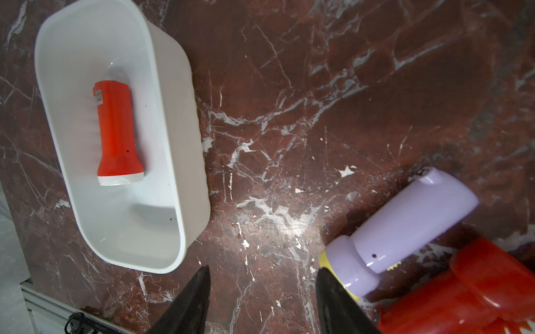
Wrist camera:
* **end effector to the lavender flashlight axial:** 5.0 cm
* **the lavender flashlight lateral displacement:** right 11.1 cm
